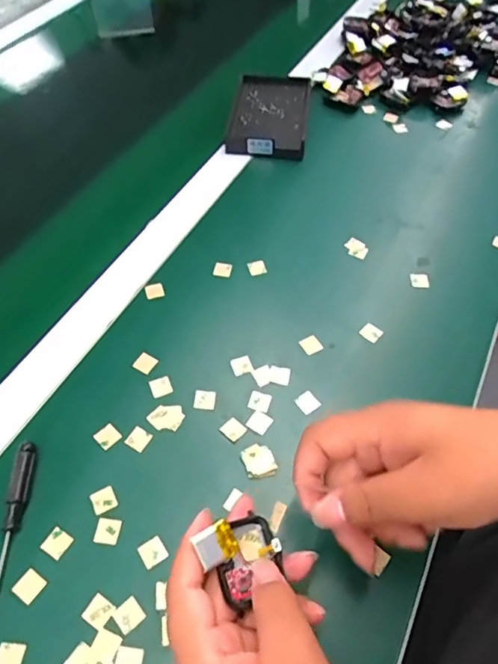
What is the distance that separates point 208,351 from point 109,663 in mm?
224

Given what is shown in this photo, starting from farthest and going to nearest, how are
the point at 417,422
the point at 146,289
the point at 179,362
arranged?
1. the point at 146,289
2. the point at 179,362
3. the point at 417,422

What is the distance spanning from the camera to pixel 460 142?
0.59m

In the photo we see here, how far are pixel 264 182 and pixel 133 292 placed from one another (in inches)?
7.82

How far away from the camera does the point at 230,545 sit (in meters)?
0.26

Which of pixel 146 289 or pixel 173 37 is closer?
pixel 146 289

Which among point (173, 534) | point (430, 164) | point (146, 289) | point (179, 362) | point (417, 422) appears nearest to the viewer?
point (417, 422)

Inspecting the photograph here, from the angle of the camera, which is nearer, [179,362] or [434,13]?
[179,362]

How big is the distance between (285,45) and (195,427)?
1.67 metres

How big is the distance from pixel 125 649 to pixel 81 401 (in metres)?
0.17

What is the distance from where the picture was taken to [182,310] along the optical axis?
43.9cm

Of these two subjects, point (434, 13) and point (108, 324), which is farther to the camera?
point (434, 13)

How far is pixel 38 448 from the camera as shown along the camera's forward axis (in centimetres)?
36.2

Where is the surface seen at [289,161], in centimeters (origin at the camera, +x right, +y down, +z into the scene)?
(4.6, -19.4, 56.1)

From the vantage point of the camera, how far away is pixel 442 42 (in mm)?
656

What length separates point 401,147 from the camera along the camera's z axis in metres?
0.57

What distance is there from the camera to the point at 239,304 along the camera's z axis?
0.44m

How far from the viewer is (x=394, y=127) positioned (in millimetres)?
606

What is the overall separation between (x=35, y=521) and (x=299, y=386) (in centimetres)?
21.2

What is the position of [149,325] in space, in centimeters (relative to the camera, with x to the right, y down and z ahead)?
(-8.7, -0.6, 42.8)

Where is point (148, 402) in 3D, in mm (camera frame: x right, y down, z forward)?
(-79, 55, 385)

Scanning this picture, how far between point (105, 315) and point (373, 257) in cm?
25.7

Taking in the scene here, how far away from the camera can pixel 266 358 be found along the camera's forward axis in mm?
412
